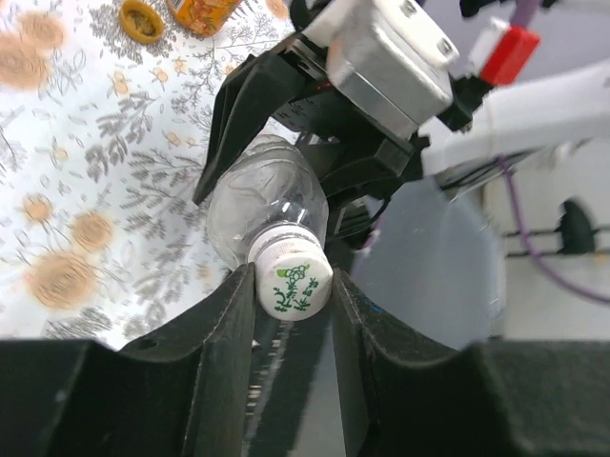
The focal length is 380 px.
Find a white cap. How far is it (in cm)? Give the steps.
Position in the image: (287, 254)
Edges: (279, 225), (304, 318)
Size in the image = sqrt((304 - 279)^2 + (318 - 225)^2) = 96 px
Real size: about 3.7 cm
Depth = focal length * real size / size in the image = 380 * 3.7 / 96 = 14.6 cm
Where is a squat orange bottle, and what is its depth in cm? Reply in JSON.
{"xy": [204, 16], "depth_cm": 38.6}
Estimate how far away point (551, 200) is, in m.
2.402
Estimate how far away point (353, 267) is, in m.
0.485
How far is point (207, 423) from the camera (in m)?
0.071
